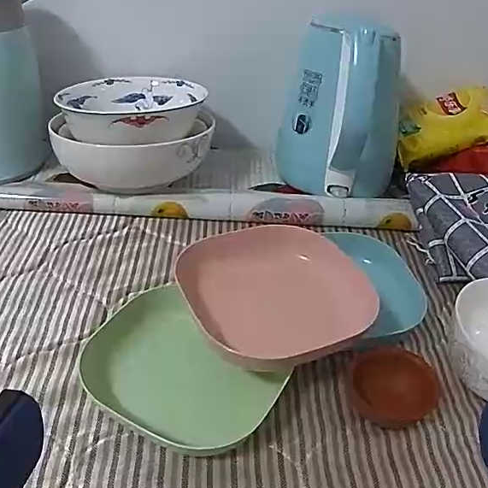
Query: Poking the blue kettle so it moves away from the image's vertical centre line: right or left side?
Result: left
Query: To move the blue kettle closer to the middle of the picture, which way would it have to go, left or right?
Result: left
